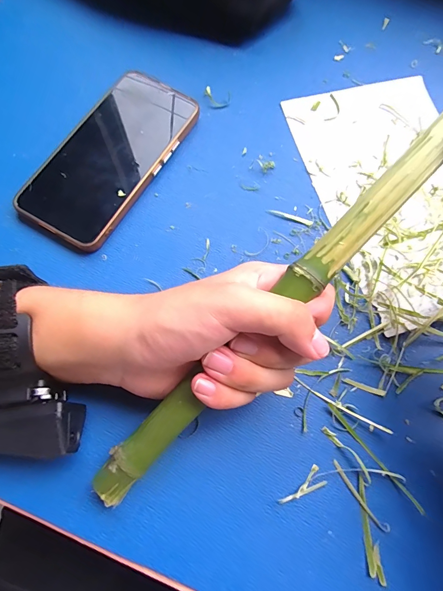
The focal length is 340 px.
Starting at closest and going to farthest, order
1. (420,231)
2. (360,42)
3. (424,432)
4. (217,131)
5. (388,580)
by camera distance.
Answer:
1. (388,580)
2. (424,432)
3. (420,231)
4. (217,131)
5. (360,42)

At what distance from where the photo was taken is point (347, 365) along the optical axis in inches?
9.58

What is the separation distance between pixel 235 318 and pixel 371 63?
12.97 inches

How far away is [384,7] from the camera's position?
0.367 metres

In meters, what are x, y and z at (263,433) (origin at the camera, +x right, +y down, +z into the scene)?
(0.029, 0.094, 0.227)

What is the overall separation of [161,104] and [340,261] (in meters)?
0.214

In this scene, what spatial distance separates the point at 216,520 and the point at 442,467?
0.510 feet

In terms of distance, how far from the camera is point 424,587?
20.2 cm

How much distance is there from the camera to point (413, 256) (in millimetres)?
273

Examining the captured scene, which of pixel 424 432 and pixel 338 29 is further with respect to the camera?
pixel 338 29

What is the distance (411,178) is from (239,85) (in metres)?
0.210

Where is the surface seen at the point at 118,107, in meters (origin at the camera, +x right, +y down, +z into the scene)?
(-0.085, -0.155, 0.292)

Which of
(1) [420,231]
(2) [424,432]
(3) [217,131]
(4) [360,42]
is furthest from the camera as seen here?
(4) [360,42]

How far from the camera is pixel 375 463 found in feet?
0.727

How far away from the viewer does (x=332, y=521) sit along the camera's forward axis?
0.211 metres

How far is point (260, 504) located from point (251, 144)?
28.2 centimetres

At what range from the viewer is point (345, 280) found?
0.264 metres

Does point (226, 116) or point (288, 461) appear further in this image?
point (226, 116)

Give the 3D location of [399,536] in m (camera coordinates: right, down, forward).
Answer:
(0.113, 0.153, 0.209)

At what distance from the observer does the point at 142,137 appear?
0.936ft

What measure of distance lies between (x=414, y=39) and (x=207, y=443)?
1.416 feet

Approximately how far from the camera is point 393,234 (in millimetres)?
279
